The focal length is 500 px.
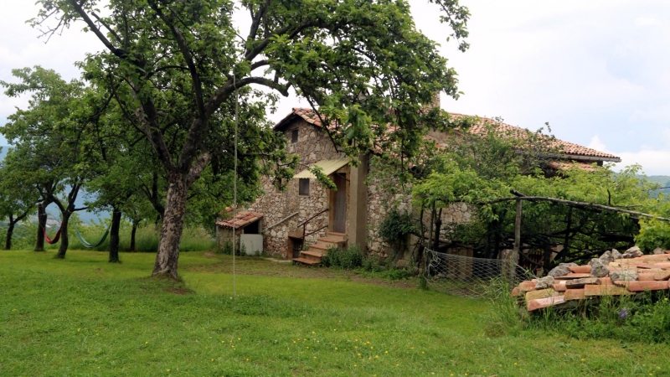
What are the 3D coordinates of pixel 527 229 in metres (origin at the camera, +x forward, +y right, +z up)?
(10.22, 3.91, -0.83)

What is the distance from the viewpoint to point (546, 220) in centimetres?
992

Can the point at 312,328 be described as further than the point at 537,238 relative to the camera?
No

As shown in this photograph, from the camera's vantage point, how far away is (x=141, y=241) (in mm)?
21891

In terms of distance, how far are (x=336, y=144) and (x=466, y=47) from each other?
121 inches

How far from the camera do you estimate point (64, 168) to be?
15.8 metres

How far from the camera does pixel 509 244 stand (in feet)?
36.8

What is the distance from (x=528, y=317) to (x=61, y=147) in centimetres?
1432

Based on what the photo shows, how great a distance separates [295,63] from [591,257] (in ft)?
20.9

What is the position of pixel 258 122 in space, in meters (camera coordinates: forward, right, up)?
(12.07, -1.84, 1.58)

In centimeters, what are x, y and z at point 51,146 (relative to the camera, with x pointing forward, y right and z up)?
(1667, -942, 140)

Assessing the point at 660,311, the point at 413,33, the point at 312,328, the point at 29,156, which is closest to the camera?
the point at 660,311

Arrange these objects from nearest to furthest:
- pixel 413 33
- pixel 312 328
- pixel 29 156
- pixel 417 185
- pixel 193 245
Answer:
pixel 312 328 → pixel 413 33 → pixel 417 185 → pixel 29 156 → pixel 193 245

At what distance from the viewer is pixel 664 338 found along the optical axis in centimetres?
504

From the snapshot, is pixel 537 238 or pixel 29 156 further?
pixel 29 156

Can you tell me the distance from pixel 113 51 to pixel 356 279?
308 inches

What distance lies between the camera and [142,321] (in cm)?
650

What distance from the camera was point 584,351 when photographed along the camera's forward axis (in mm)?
4957

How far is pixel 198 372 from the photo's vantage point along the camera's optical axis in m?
4.55

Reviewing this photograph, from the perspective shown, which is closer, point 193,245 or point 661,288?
point 661,288

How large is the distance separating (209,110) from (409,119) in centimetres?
371

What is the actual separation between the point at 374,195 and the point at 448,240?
125 inches

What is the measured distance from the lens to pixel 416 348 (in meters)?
5.30
